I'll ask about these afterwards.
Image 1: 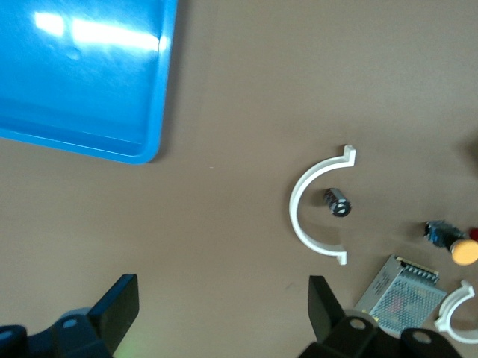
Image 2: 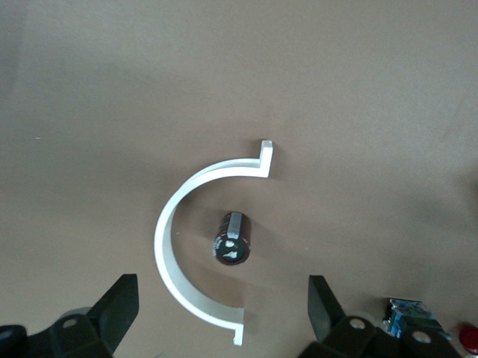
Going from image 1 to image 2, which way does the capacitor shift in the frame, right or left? left
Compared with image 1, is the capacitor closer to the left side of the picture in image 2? yes
